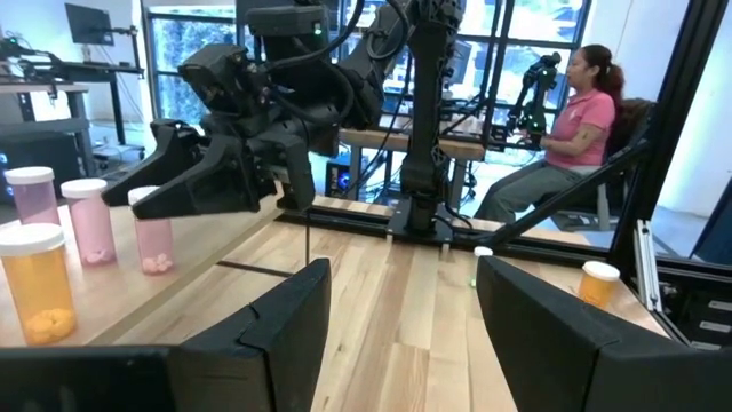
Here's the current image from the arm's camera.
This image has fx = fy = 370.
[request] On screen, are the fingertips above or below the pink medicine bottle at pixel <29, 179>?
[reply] below
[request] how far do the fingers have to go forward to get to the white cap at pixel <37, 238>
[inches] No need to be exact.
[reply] 3in
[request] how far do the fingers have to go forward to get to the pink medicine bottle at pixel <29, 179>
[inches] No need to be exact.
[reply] 7in
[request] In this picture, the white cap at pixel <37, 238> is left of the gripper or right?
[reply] left
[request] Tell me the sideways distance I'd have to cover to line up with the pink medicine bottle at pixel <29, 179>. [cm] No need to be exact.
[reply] left 27cm
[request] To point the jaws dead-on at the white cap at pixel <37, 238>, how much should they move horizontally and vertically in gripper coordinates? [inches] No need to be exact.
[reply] left 7in, down 1in
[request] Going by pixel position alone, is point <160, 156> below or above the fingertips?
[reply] above
